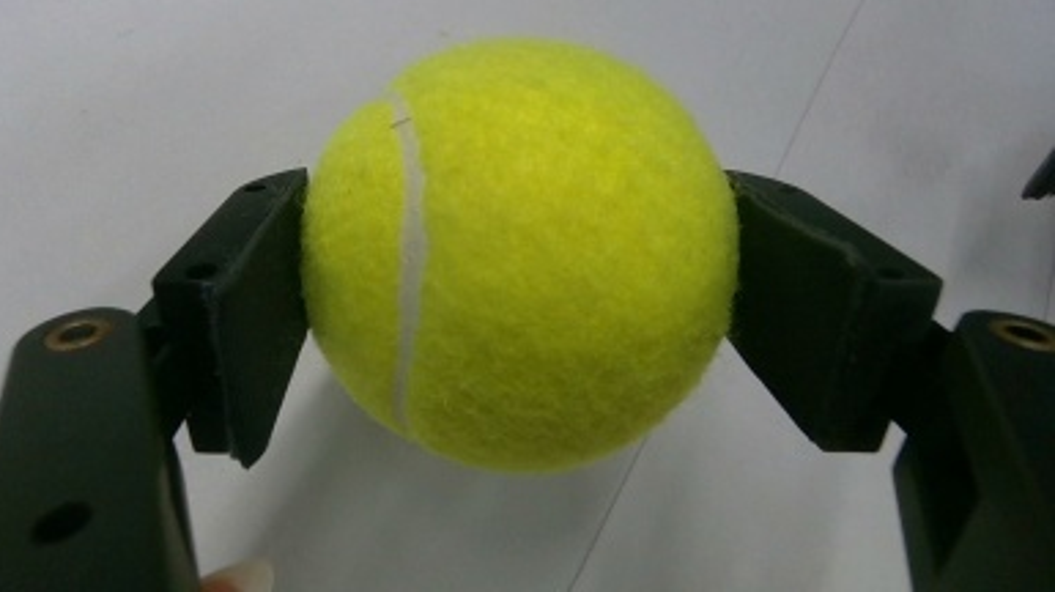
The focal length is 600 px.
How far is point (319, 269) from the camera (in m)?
0.09
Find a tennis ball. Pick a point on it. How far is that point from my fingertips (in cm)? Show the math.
Where the fingertips would meet: pixel (500, 237), depth ≈ 10.8 cm
Tennis ball: pixel (519, 269), depth ≈ 7.7 cm
Ahead = object depth − fingertip depth = 7.7 − 10.8 = -3.1 cm
Right of the fingertips ≈ 0.1 cm
Down from the fingertips ≈ 0.5 cm
Total distance = √(ahead² + right² + down²) = √((-3.1)² + 0.1² + 0.5²) = 3.1 cm
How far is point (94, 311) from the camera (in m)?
0.08
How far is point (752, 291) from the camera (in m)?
0.10
